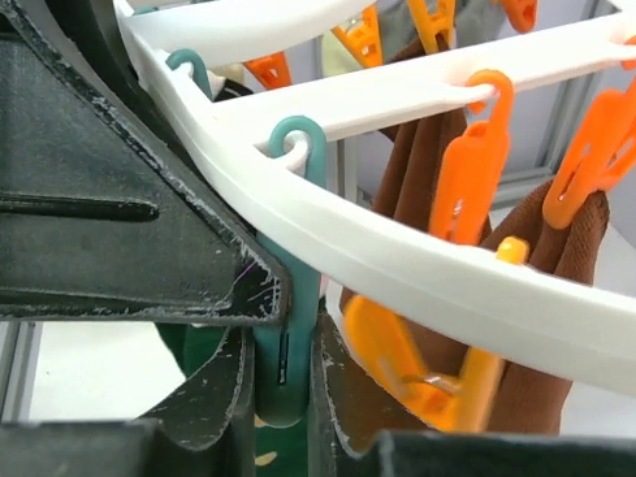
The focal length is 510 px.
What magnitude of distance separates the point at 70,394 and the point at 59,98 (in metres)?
0.49

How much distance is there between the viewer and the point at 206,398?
0.278 feet

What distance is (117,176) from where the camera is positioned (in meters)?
0.10

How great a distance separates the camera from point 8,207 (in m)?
0.10

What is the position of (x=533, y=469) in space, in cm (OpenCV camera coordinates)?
(1.4, 1.5, 3.2)

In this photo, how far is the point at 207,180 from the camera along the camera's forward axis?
11.1 cm

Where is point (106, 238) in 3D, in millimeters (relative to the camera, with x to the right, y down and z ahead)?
(-43, 0, 103)

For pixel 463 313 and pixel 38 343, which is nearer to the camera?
pixel 463 313

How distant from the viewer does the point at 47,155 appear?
101 mm

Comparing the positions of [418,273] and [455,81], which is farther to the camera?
[455,81]

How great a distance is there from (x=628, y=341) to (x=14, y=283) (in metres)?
0.11

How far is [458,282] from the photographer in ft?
0.27

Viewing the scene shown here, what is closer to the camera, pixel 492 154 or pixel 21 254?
pixel 21 254

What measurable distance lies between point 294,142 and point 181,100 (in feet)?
0.09

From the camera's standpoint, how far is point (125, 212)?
0.335 ft

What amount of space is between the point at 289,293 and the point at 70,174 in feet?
0.17

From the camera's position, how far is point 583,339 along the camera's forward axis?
7.9cm

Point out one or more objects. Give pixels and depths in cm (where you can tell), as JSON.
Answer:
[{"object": "dark green sock", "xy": [275, 468]}, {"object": "teal clip", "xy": [284, 332], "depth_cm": 11.5}, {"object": "ring", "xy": [471, 280]}]
